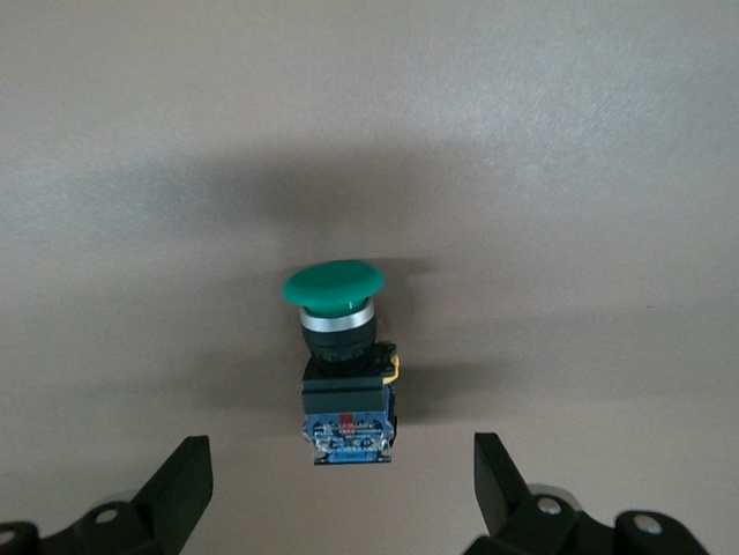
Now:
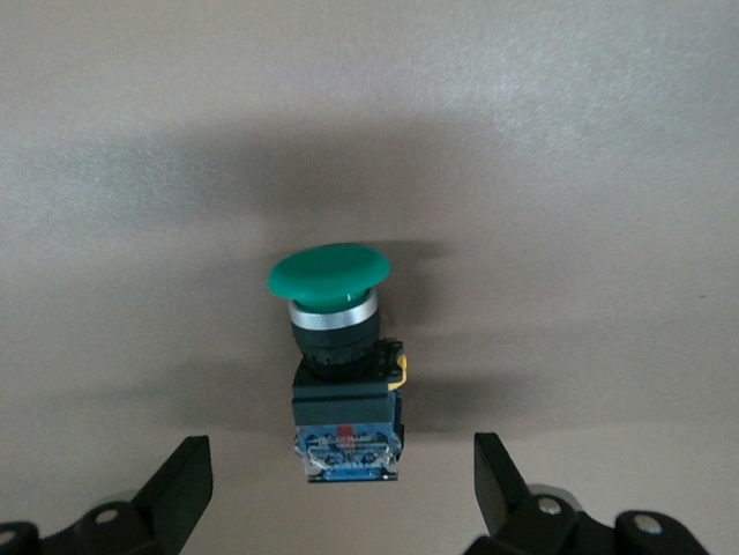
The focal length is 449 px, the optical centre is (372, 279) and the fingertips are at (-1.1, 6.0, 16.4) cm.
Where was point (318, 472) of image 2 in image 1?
[322, 455]
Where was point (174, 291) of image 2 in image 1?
[200, 300]
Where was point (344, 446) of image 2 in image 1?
[345, 432]
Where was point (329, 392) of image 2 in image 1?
[333, 385]
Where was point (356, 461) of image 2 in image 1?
[355, 446]
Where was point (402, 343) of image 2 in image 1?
[395, 345]
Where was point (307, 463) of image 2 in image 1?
[313, 447]
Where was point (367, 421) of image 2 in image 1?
[365, 410]
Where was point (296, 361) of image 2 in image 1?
[305, 358]
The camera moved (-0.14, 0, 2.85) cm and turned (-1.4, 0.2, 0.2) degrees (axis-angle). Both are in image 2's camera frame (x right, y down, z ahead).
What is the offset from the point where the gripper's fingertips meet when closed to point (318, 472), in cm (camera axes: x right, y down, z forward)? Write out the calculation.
Match in image 1: (322, 455)
Lens distortion: small
Corrected for the turn = (322, 455) rotated by (1.4, -0.2, -0.2) degrees = (321, 443)
Disparity in y = 443 - 472 = -29 px
Pixels from centre = 443 - 279 = 164 px
Depth = (focal length · move down - pixels from centre · move ahead) / disparity = (449 · 0 - 164 · 2.85) / (-29) = (0 - 467.4) / (-29) = -467.4 / (-29) = 16.1 cm
Right of the camera = (x - centre x) · depth / focal length = (318 - 372) · 16.1 / 449 = -1.9 cm
Down from the camera = (y - centre y) · depth / focal length = (472 - 279) · 16.1 / 449 = 6.9 cm
Offset = (right, down, depth) - fingertips = (-1.9, 6.9, 16.1) - (-1.1, 6.0, 16.4) = (-0.8, 0.9, -0.3) cm
Between the fingers? yes
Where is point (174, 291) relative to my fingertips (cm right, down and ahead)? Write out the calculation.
Match in image 1: (200, 300)
Lens distortion: small
Corrected for the turn = (200, 300) rotated by (1.4, -0.2, -0.2) degrees = (198, 290)
Disparity in x = 198 - 174 = 24 px
Pixels from centre = 198 - 372 = -174 px
Depth = (focal length · move right - pixels from centre · move ahead) / disparity = (449 · (-0.14) - (-174) · 2.85) / 24 = (-62.86 - (-495.9)) / 24 = 433.04 / 24 = 18.0 cm
Right of the camera = (x - centre x) · depth / focal length = (174 - 372) · 18.0 / 449 = -7.9 cm
Down from the camera = (y - centre y) · depth / focal length = (291 - 279) · 18.0 / 449 = 0.5 cm
Offset = (right, down, depth) - fingertips = (-7.9, 0.5, 18.0) - (-1.1, 6.0, 16.4) = (-6.8, -5.5, 1.6) cm
Between the fingers? no
